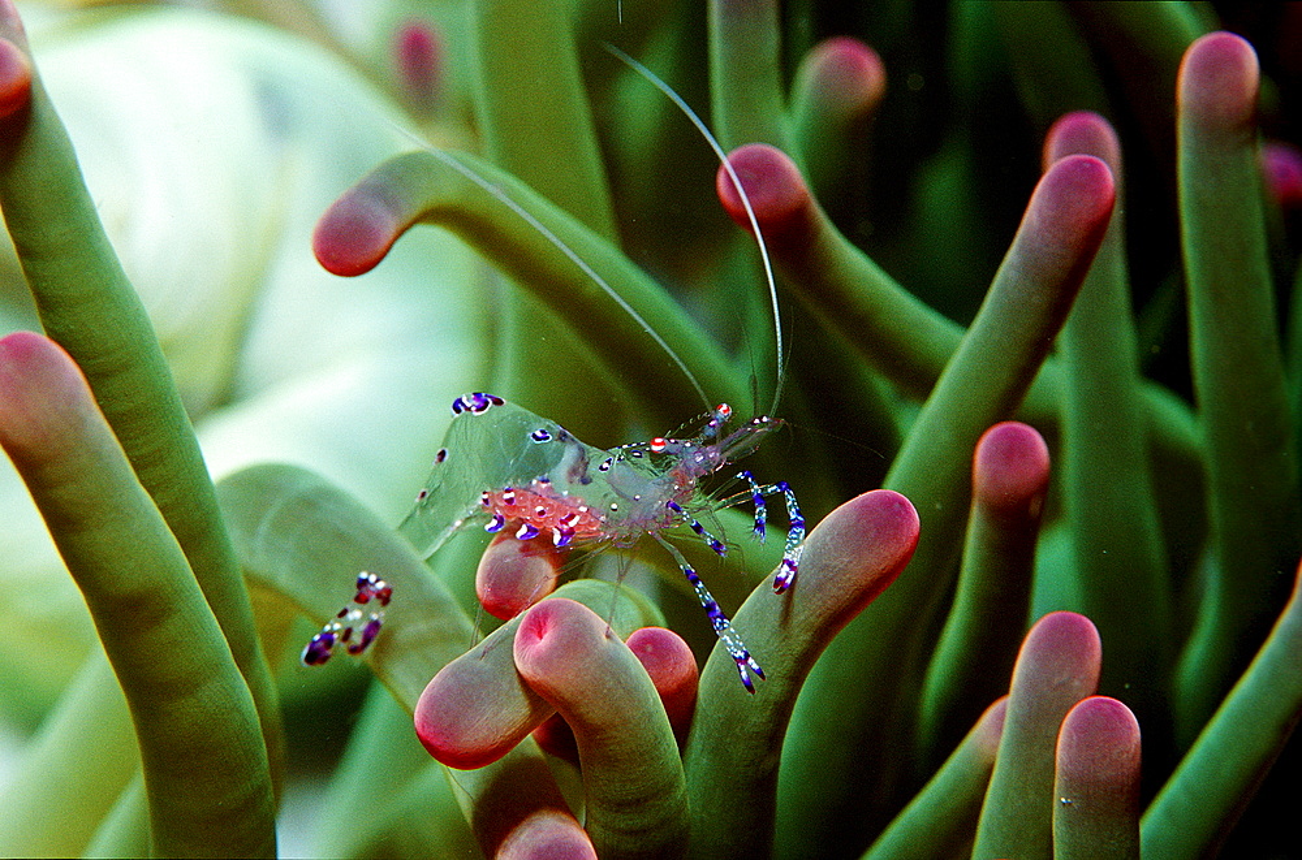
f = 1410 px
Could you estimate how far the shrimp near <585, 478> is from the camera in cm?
5.8cm, roughly.
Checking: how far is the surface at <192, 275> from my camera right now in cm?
The camera is 7.4cm from the surface at <192, 275>.
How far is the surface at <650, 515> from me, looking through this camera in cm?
It's 5.7cm away.
